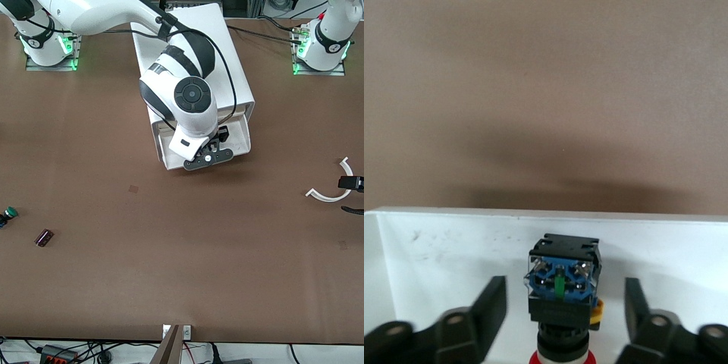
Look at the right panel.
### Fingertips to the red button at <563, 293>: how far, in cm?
1.6 centimeters

